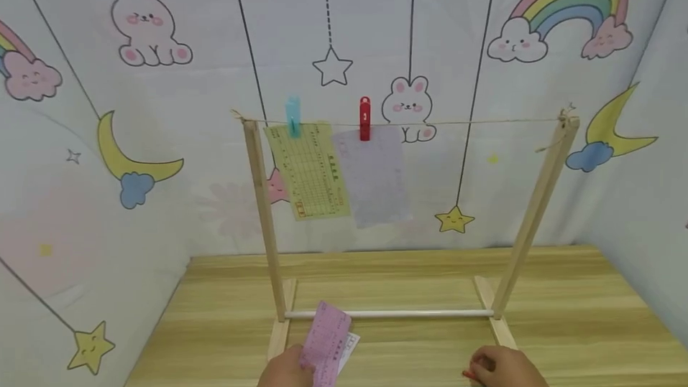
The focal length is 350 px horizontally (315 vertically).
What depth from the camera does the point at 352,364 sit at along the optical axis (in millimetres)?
606

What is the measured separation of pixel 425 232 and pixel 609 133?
428 mm

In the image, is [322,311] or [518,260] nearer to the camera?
[518,260]

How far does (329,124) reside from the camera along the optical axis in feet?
1.445

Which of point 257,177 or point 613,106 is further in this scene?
point 613,106

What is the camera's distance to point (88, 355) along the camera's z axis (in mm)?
538

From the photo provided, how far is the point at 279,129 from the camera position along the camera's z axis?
0.445 meters

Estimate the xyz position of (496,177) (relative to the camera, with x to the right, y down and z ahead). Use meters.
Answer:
(0.325, -0.037, 0.743)

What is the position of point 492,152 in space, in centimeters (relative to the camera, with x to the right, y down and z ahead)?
(30.1, -9.3, 71.6)

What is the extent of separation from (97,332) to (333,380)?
0.390 meters

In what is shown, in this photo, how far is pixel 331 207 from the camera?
0.517 m

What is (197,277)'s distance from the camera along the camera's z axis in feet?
2.707

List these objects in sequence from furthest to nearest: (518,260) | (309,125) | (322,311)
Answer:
(322,311), (518,260), (309,125)

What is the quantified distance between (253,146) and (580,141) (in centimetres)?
63.1

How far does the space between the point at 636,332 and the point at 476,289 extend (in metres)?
0.282

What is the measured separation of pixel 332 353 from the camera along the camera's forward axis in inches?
23.99

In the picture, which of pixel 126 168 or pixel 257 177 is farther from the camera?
pixel 126 168

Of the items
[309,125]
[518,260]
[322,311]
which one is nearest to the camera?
[309,125]

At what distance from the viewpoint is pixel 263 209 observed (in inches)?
20.12

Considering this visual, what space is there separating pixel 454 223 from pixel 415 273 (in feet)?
0.519

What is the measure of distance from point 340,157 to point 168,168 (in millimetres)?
462

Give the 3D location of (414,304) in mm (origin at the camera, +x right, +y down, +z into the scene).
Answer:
(145, 254, 704)

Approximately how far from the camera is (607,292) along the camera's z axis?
0.732m
